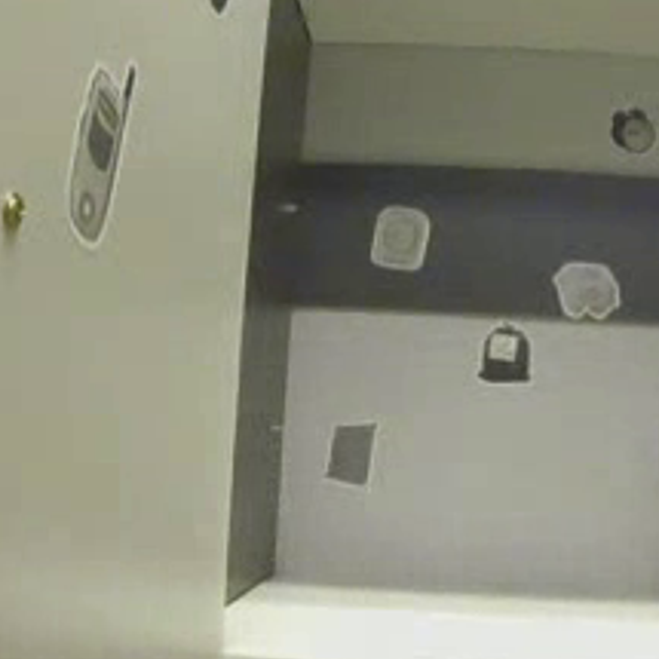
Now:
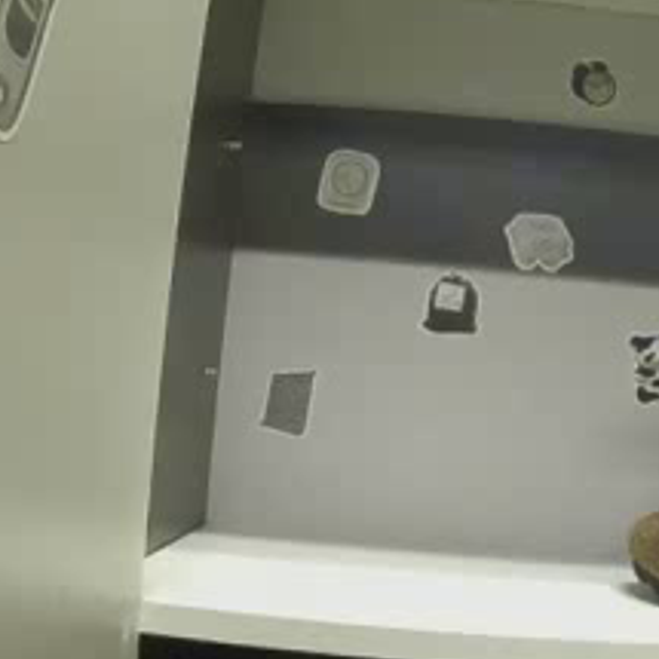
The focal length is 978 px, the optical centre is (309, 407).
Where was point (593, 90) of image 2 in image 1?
[631, 137]
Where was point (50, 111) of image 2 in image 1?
[130, 215]
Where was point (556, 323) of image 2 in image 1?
[606, 368]
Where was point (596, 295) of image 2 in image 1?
[644, 339]
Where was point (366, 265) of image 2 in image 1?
[420, 319]
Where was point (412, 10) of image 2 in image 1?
[453, 66]
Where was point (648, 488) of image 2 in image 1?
out of view
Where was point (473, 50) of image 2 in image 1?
[514, 103]
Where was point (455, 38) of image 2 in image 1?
[496, 92]
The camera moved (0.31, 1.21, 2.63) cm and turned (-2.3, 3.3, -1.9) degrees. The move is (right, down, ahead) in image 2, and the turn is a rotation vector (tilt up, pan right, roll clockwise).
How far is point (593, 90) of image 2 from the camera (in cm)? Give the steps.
Same point in image 1: (631, 137)
Lens distortion: too large to triangulate
Depth ≈ 66.4 cm
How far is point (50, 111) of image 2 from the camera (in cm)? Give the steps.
Same point in image 1: (130, 215)
Lens distortion: too large to triangulate
Depth ≈ 24.9 cm
